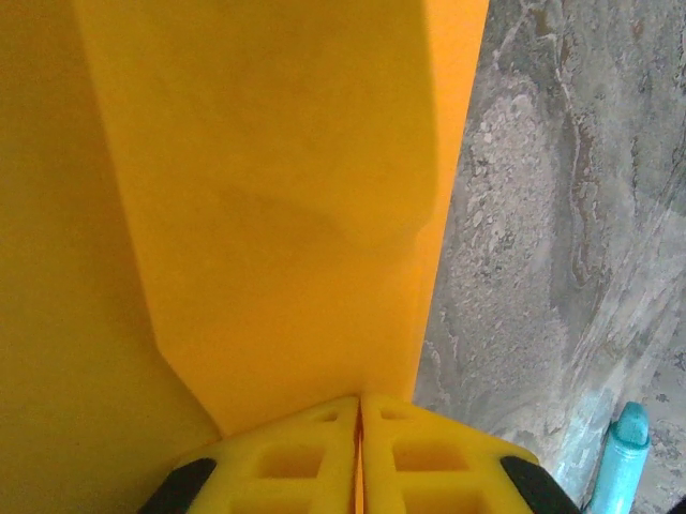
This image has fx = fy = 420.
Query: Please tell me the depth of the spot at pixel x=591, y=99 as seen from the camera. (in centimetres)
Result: around 12.2 centimetres
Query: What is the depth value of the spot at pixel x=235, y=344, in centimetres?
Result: around 6.5 centimetres
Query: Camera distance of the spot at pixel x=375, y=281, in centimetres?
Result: around 8.0 centimetres
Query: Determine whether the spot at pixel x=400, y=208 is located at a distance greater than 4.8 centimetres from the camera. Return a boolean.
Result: true
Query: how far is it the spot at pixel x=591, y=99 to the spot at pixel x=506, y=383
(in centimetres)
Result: around 10.1 centimetres
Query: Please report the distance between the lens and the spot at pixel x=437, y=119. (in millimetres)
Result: around 75 millimetres
